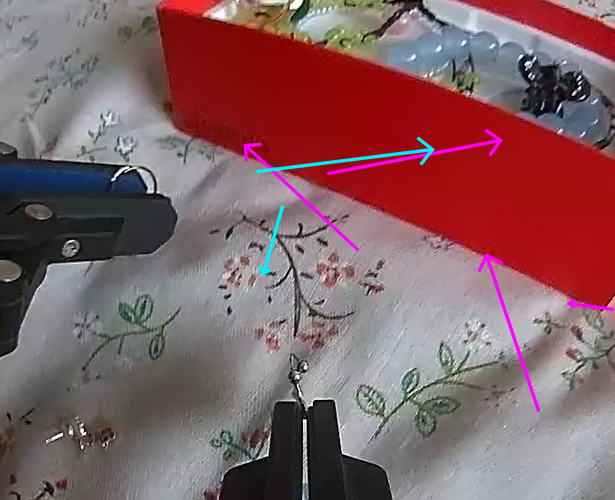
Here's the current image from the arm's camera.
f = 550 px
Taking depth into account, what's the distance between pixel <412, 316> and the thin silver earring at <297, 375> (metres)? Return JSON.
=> {"value_m": 0.04}
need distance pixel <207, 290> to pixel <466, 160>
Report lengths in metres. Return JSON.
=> {"value_m": 0.09}
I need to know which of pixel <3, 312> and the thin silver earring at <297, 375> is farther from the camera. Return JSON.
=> {"value": "thin silver earring at <297, 375>"}
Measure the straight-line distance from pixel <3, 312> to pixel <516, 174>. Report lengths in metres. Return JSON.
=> {"value_m": 0.14}
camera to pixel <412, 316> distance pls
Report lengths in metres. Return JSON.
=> {"value_m": 0.16}
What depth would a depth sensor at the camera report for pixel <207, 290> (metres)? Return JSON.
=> {"value_m": 0.17}
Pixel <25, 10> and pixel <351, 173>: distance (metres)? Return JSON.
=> {"value_m": 0.28}
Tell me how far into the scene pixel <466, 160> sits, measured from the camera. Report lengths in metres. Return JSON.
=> {"value_m": 0.15}
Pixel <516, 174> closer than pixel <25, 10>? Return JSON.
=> {"value": true}
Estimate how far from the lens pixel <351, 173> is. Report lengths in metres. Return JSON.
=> {"value_m": 0.18}
